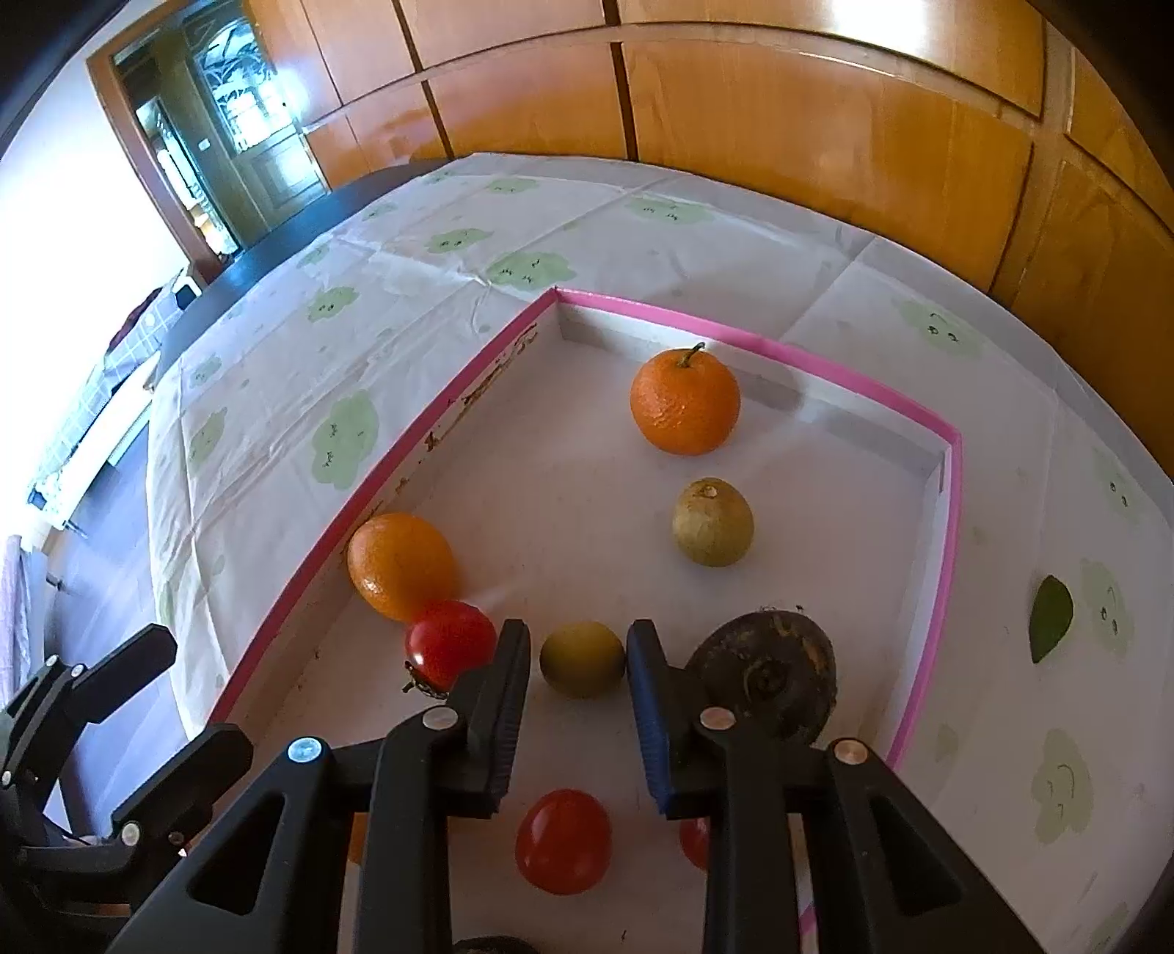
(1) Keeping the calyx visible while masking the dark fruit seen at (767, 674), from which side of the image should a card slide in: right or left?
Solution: Right.
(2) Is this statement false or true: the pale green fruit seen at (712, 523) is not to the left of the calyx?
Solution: True.
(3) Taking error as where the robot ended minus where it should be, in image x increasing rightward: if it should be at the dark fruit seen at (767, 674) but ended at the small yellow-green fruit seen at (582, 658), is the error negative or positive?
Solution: Negative.
